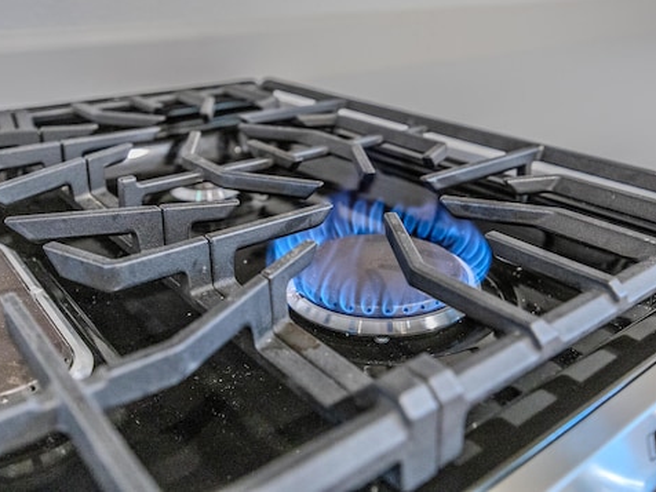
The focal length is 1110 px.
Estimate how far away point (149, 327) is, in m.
0.591
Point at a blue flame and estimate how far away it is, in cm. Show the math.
Pixel: (374, 223)
Edges: (272, 259), (487, 243)
Size in the image = sqrt((487 - 272)^2 + (259 - 243)^2) = 216 px
Physical size ≈ 13.5 cm
Depth = focal length * physical size / size in the image = 1110 * 13.5 / 216 = 69.4 cm
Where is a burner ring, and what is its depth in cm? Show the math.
Pixel: (371, 321)
Edges: (290, 306), (460, 319)
Size in the image = sqrt((460 - 290)^2 + (319 - 306)^2) = 170 px
Physical size ≈ 9.0 cm
Depth = focal length * physical size / size in the image = 1110 * 9.0 / 170 = 58.8 cm
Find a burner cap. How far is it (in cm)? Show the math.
Pixel: (372, 288)
Edges: (291, 285), (472, 281)
Size in the image = sqrt((472 - 291)^2 + (285 - 281)^2) = 181 px
Physical size ≈ 9.7 cm
Depth = focal length * physical size / size in the image = 1110 * 9.7 / 181 = 59.5 cm
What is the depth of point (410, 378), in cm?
46.3
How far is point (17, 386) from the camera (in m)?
0.521
